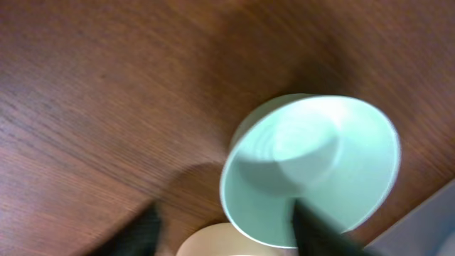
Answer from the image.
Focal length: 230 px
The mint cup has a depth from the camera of 199mm.
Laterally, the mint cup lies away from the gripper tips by 76mm to the right.
